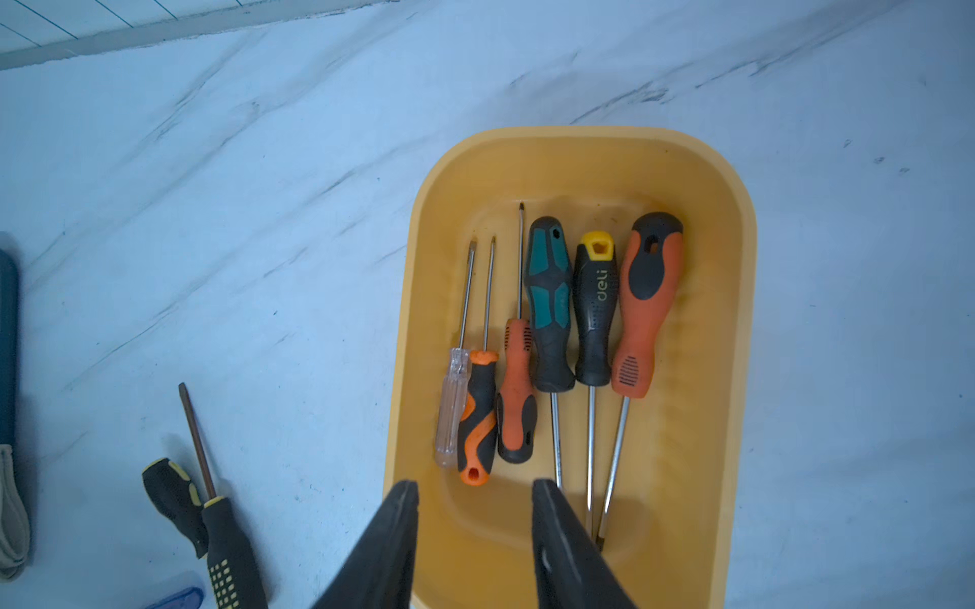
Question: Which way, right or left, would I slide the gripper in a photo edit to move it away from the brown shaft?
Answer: right

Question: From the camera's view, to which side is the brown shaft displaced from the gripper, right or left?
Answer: left

